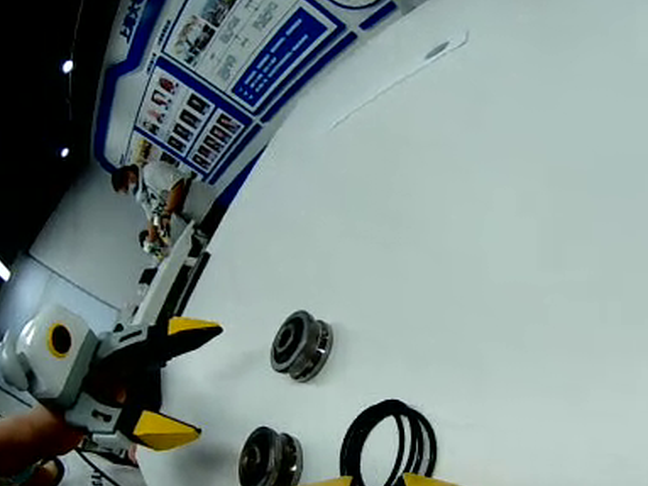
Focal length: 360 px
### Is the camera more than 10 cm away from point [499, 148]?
yes

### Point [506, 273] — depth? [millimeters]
136 mm

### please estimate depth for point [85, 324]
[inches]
10.0 in

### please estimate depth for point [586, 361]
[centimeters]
8.7 cm

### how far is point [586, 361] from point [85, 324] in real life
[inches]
13.3 in

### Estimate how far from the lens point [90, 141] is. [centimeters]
357.1 cm

